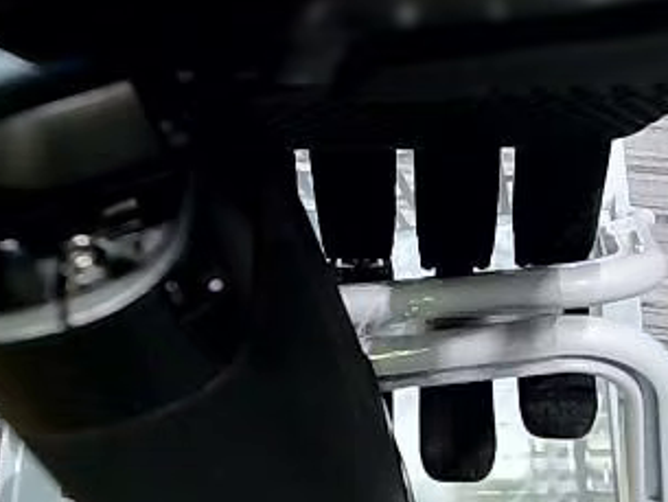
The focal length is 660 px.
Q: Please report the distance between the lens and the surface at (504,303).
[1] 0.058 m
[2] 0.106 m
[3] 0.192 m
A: 2
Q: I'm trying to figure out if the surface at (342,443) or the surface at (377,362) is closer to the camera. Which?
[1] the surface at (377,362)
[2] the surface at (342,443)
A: 2
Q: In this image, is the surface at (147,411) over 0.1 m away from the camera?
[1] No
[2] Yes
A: 1
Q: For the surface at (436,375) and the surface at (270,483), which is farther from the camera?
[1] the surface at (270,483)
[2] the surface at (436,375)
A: 2
